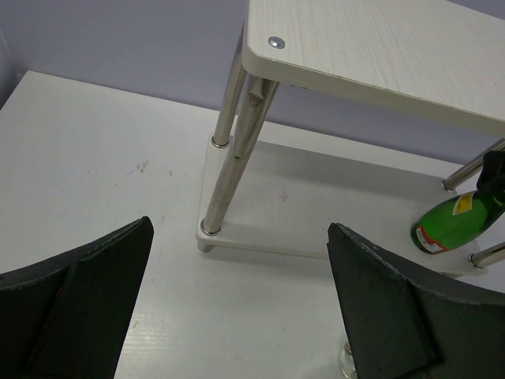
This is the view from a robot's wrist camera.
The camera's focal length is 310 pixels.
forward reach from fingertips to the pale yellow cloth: can't see any pale yellow cloth
